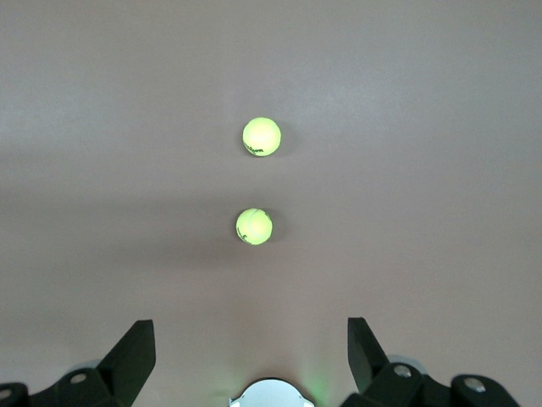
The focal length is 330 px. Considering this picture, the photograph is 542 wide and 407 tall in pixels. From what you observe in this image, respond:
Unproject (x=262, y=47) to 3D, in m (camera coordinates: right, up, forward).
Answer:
(-0.018, 0.285, 0.590)

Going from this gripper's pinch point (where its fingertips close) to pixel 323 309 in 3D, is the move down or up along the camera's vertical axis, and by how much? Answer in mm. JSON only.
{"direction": "down", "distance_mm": 162}

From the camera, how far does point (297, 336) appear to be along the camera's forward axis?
706mm

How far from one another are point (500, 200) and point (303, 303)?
1.448 ft

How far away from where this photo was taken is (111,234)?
2.194 feet

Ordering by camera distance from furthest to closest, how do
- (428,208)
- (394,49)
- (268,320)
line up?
(268,320) → (428,208) → (394,49)

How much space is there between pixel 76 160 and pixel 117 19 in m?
0.28

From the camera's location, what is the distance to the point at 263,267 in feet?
2.22

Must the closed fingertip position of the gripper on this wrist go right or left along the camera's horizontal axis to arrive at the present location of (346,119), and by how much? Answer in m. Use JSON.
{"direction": "right", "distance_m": 0.149}

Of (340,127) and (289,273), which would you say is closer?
(340,127)

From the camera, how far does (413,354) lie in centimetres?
70.9

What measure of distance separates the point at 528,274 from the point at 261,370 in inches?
23.46

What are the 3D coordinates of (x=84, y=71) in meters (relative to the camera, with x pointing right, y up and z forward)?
(-0.352, 0.248, 0.605)

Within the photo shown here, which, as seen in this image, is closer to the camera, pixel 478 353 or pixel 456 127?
pixel 456 127

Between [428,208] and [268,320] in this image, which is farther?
[268,320]

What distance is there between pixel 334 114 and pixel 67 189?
1.790 ft

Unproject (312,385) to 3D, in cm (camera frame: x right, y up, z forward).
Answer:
(8.9, -40.5, 73.1)

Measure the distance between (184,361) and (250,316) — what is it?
0.19 meters

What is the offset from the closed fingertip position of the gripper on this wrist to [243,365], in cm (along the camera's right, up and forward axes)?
(-5.5, -29.8, 56.1)

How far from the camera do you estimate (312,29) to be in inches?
22.91

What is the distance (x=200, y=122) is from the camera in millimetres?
620

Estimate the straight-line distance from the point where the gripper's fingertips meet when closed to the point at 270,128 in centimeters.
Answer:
44.5

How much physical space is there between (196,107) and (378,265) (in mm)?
478

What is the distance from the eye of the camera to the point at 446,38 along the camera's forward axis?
580mm

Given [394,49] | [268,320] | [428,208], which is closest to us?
[394,49]

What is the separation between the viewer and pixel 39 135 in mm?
630

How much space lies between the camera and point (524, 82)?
591 millimetres
